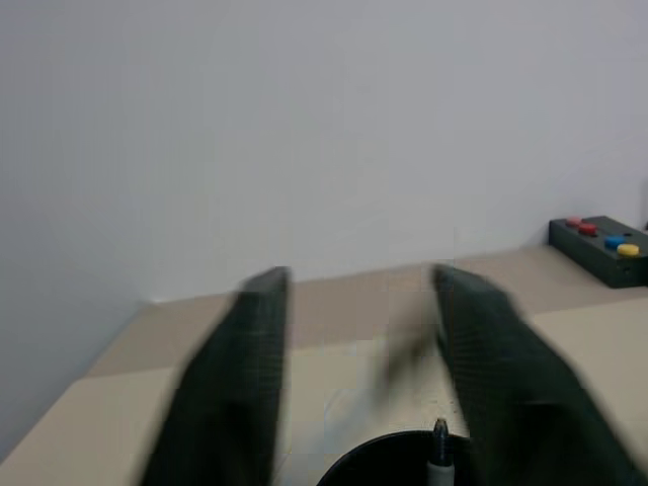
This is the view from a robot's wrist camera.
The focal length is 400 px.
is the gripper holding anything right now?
There's a blurry, pale, translucent-looking shape between the fingers, but I can't tell whether it's actually gripped.

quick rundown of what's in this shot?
Two dark gripper fingers reach over a beige tabletop with a round black container holding a pen-like item at the bottom, a black box with coloured buttons at the right, and a plain pale wall behind.

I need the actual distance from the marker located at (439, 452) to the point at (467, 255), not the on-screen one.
50.3cm

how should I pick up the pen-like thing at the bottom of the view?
Come in from above, close gently on the upright shaft and lift straight up so it clears the rim of the black container.

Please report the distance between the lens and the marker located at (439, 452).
18.0cm

